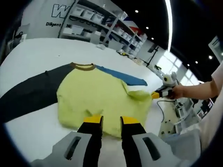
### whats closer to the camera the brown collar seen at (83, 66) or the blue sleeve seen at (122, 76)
brown collar

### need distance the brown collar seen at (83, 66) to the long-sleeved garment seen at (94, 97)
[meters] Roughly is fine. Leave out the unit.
0.19

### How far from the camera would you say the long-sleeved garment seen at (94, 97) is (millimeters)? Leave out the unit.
224

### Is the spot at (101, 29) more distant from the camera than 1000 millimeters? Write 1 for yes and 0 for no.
1

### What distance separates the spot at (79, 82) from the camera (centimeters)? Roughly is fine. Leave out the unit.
24

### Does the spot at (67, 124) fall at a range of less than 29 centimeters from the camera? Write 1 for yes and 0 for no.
1

